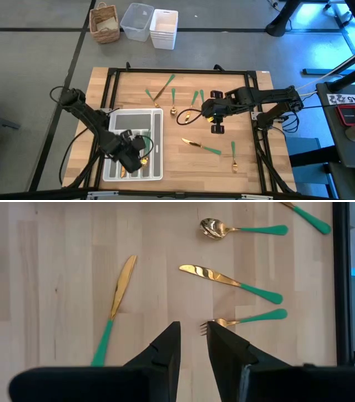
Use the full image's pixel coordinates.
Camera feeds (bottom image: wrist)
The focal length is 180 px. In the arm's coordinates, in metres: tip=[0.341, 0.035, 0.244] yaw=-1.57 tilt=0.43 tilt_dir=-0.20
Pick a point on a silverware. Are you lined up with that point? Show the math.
Silverware: at (225, 278)
Where the gripper would land: (171, 318)
Offset right in the picture ≈ 0.112 m
Offset up in the picture ≈ 0.081 m
Picture right, in the arm's axes = (cos(yaw), sin(yaw)) = (cos(-1.57), sin(-1.57)) = (0.001, -1.000)
Picture up, in the arm's axes = (-sin(yaw), cos(yaw)) = (1.000, 0.001)
Move = offset right * picture right + offset up * picture up = 0.112 * (0.001, -1.000) + 0.081 * (1.000, 0.001) = (0.081, -0.112) m
New position = tip + move = (0.341, 0.035) + (0.081, -0.112) = (0.422, -0.077) m
Length of the move = sqrt(0.081^2 + (-0.112)^2) = 0.138 m
Lined up (within 0.02 m)? 0.138 >= 0.02, so no
